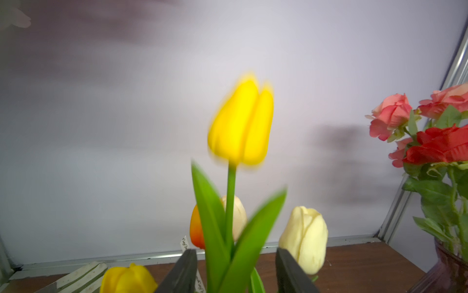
Does the cream tulip near (304, 236) lie closer than 10cm to the tips of the claw? (yes/no)
Yes.
